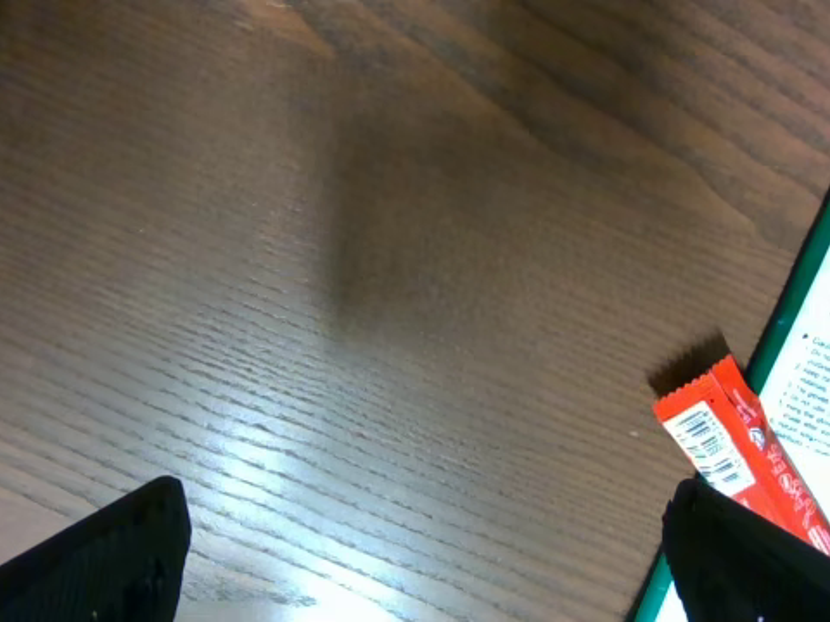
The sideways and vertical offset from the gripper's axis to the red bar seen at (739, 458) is 10.7 cm right and 5.5 cm down.
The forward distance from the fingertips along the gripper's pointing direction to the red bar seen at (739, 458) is 7.7 cm.
